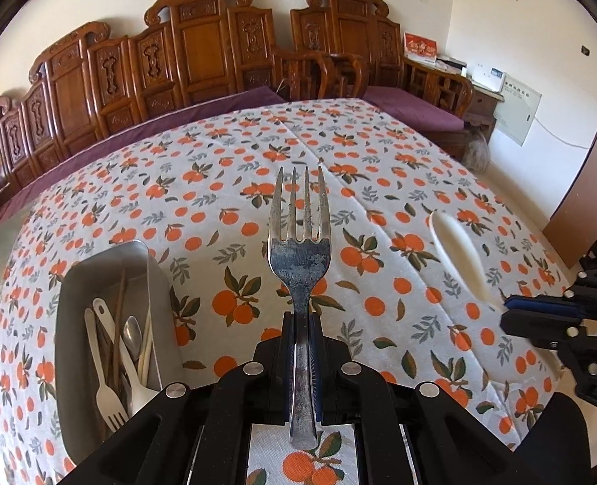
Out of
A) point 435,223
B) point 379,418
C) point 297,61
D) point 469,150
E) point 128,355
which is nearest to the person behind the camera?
point 379,418

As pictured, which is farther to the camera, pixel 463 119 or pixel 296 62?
pixel 463 119

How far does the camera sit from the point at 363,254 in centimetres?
27.3

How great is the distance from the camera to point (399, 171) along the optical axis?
0.389m

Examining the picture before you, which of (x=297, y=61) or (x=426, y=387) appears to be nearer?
(x=426, y=387)

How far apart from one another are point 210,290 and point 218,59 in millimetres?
1183

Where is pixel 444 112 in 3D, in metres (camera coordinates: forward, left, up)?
(0.967, -0.716, 0.657)

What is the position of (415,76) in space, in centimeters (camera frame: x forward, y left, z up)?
(114.0, -68.3, 100.0)

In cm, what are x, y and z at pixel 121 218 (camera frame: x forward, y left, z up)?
(31.6, 27.1, 4.1)

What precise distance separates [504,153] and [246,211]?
1.834 meters

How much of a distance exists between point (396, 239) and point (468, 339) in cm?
14.4

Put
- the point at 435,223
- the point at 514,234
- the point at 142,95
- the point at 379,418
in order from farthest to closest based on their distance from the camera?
1. the point at 142,95
2. the point at 514,234
3. the point at 435,223
4. the point at 379,418

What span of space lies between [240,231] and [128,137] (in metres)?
0.933

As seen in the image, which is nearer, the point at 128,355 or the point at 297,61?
the point at 128,355

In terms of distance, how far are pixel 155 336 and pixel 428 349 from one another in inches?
9.26

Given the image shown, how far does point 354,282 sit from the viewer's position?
0.247 meters

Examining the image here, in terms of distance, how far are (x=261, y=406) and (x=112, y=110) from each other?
1.359 meters

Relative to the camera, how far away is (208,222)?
0.304m

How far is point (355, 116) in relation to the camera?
552 millimetres

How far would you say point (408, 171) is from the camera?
15.42 inches

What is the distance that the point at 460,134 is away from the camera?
0.956m

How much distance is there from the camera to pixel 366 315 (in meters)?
0.224

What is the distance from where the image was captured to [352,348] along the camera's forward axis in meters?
0.204
